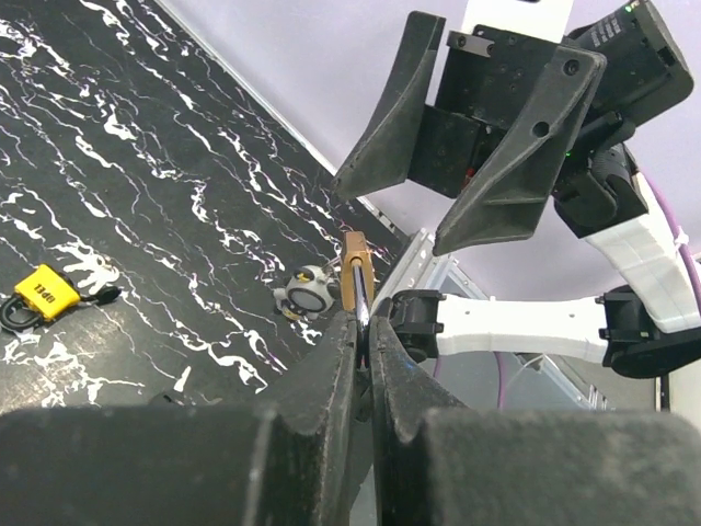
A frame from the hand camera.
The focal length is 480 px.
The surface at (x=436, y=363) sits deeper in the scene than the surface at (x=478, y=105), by 480 mm.
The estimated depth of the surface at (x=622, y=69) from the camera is 288 mm.
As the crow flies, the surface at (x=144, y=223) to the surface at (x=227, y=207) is 117 mm.
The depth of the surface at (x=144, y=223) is 592 mm.
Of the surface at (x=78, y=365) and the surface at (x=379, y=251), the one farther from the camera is the surface at (x=379, y=251).
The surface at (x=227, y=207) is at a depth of 671 mm.
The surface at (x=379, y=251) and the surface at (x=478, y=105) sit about 533 mm from each other.
